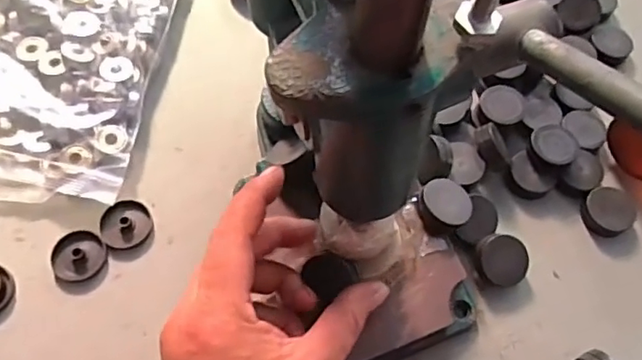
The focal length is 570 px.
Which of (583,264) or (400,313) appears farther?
(583,264)

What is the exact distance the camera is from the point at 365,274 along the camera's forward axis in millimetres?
328

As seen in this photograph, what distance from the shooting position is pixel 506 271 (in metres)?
0.366

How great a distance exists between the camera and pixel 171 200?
394 mm

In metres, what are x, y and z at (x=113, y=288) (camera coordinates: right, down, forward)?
(-0.131, 0.069, 0.369)

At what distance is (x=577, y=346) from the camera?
0.352 meters

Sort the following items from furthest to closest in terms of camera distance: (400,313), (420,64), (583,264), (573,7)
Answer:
(573,7)
(583,264)
(400,313)
(420,64)

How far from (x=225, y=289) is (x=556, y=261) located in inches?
9.22

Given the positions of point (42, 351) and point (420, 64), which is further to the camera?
point (42, 351)

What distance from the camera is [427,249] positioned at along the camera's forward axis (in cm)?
35.1

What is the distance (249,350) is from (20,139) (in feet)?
0.830

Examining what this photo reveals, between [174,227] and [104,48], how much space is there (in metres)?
0.140

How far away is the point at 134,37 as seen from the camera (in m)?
0.421

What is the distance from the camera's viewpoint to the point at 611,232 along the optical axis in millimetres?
381

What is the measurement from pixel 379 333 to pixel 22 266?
22.9cm

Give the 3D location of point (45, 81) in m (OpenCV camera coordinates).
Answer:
(-0.192, -0.069, 0.404)

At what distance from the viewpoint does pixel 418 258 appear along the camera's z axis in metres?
0.349

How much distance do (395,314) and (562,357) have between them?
11.1 centimetres

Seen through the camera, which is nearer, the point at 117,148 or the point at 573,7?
the point at 117,148

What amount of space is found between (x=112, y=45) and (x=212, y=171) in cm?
11.6

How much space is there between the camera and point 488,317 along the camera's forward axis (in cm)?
36.3

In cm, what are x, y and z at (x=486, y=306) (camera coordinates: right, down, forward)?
(10.6, 8.1, 36.5)

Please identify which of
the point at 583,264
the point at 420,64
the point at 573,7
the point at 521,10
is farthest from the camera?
the point at 573,7
